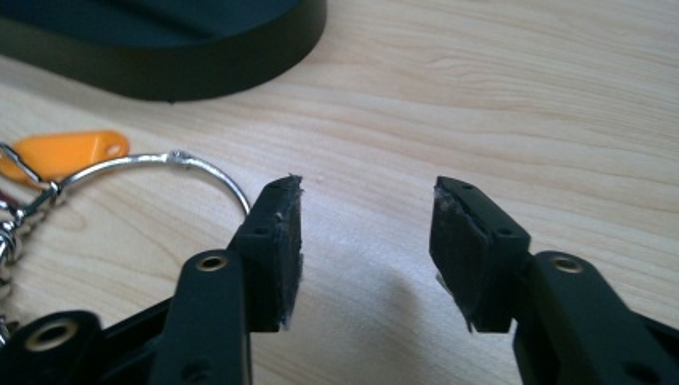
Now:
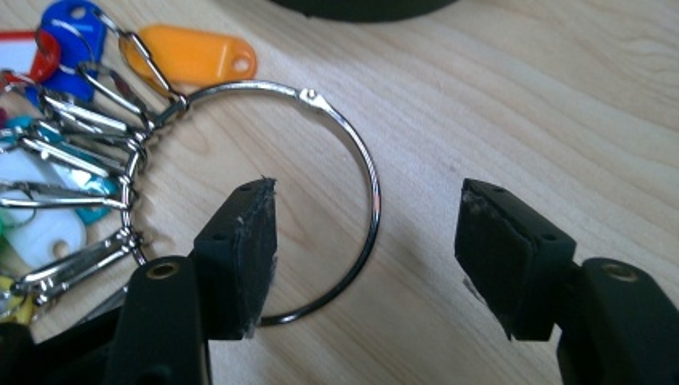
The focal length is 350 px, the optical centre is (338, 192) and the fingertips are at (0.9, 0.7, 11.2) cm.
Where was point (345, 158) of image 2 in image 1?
[219, 198]
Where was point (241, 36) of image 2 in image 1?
[112, 129]
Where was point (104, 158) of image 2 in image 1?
out of view
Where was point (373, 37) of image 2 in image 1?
[230, 104]
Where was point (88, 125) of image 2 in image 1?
out of view
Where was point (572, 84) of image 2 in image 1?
[400, 97]
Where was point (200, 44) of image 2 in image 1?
[73, 141]
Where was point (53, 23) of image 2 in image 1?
out of view
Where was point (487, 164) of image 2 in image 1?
[348, 170]
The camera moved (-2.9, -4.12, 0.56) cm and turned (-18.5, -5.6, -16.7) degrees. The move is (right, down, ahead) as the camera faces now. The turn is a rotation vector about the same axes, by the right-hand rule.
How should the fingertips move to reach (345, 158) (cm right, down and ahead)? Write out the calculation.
Match in image 1: (219, 198)
Lens distortion: small
Corrected for the turn = (219, 198) rotated by (18.5, 5.6, 16.7) degrees = (270, 53)
Shift in y = 53 - 158 = -105 px
Pixels from centre = 53 - 192 = -139 px
Depth = (focal length * move down - pixels from centre * move ahead) / shift = (350 * (-4.12) - (-139) * 0.56) / (-105) = (-1442 - (-77.84)) / (-105) = -1364.16 / (-105) = 13.0 cm
Right of the camera = (x - centre x) * depth / focal length = (345 - 338) * 13.0 / 350 = 0.3 cm
Down from the camera = (y - centre y) * depth / focal length = (158 - 192) * 13.0 / 350 = -1.3 cm
From the fingertips = (right, down, depth) - fingertips = (0.3, -1.3, 13.0) - (0.9, 0.7, 11.2) = (-0.6, -2.0, 1.8) cm
Between the fingers? no
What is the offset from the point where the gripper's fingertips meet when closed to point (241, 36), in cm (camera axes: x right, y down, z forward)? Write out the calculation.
Match in image 1: (112, 129)
Lens distortion: small
Corrected for the turn = (112, 129) rotated by (18.5, 5.6, 16.7) degrees = (175, -58)
Shift in y = -58 - 36 = -94 px
Pixels from centre = -58 - 192 = -250 px
Depth = (focal length * move down - pixels from centre * move ahead) / shift = (350 * (-4.12) - (-250) * 0.56) / (-94) = (-1442 - (-140)) / (-94) = -1302 / (-94) = 13.9 cm
Right of the camera = (x - centre x) * depth / focal length = (241 - 338) * 13.9 / 350 = -3.9 cm
Down from the camera = (y - centre y) * depth / focal length = (36 - 192) * 13.9 / 350 = -6.2 cm
From the fingertips = (right, down, depth) - fingertips = (-3.9, -6.2, 13.9) - (0.9, 0.7, 11.2) = (-4.8, -6.9, 2.7) cm
Between the fingers? no
